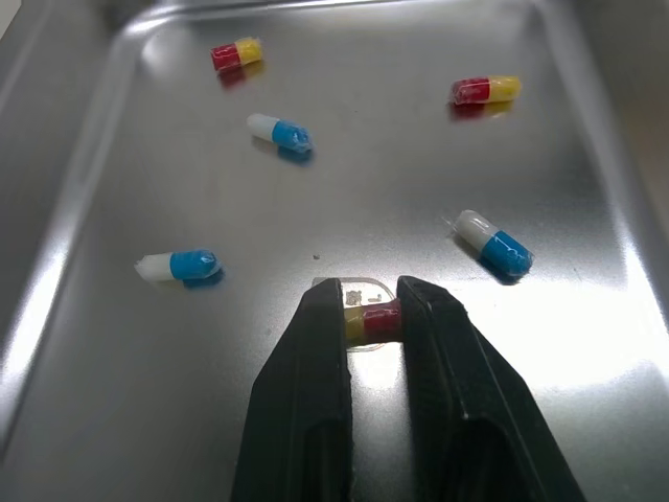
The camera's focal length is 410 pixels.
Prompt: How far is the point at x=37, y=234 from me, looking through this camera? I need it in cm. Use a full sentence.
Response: The point at x=37, y=234 is at a depth of 13.0 centimetres.

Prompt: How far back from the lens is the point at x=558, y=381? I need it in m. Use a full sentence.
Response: Along the camera's viewing axis, the point at x=558, y=381 is 0.096 metres out.

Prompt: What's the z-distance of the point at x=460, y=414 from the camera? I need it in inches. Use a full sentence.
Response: From where the picture was taken, the point at x=460, y=414 is about 2.4 inches away.

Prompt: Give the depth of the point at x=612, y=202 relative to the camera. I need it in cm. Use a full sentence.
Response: The distance from the camera to the point at x=612, y=202 is 11.3 centimetres.

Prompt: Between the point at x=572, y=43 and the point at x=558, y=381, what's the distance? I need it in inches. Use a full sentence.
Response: A string stretched from the point at x=572, y=43 to the point at x=558, y=381 would measure 4.5 inches.

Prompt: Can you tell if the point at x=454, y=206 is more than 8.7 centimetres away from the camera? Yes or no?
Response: yes

